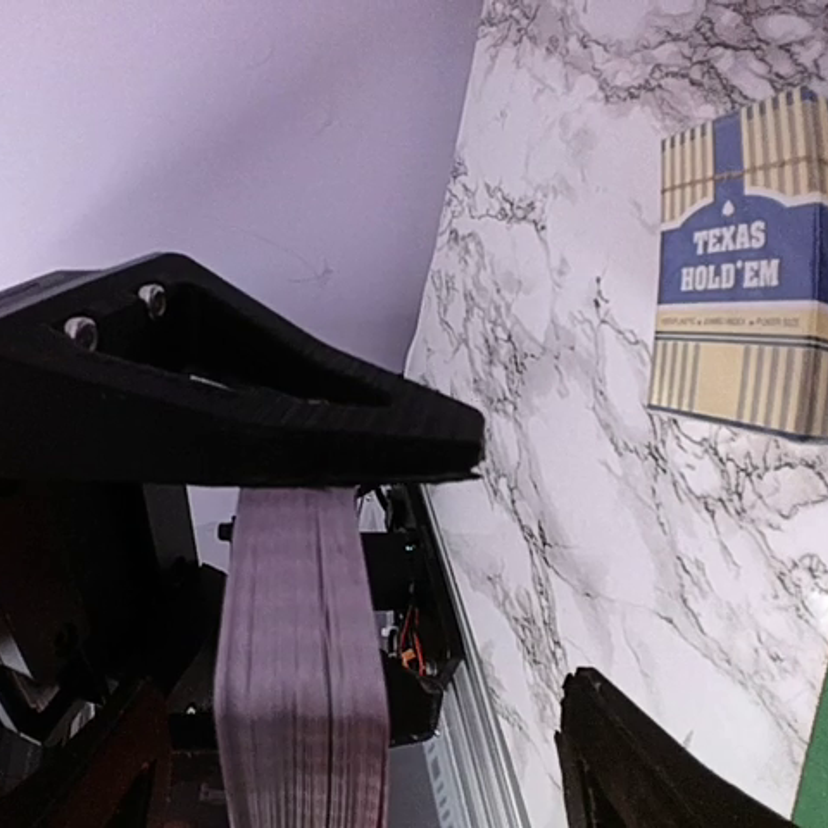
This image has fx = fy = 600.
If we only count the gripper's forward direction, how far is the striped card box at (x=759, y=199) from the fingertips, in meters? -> 0.075
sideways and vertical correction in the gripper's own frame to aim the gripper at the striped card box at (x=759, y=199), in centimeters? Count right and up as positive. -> +10.5, +8.2
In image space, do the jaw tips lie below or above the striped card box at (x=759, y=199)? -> below
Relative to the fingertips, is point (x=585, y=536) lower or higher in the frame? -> higher
